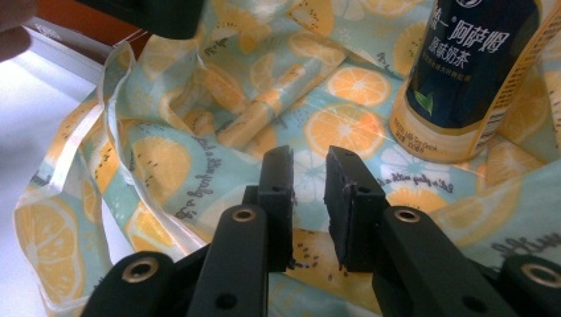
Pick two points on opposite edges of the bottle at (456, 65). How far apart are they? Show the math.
Actual size: about 4.9 cm
Edges: (419, 51), (516, 89)
Size in the image = sqrt((516 - 419)^2 + (89 - 51)^2) = 104 px
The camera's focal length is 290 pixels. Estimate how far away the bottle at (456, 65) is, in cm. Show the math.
Depth = focal length * actual size / size in the image = 290 * 4.9 / 104 = 13.7 cm
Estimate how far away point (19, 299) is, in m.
0.154
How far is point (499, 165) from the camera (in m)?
0.169
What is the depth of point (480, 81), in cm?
13.3
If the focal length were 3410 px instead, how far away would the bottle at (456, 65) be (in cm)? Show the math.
Depth = focal length * actual size / size in the image = 3410 * 4.9 / 104 = 160.7 cm
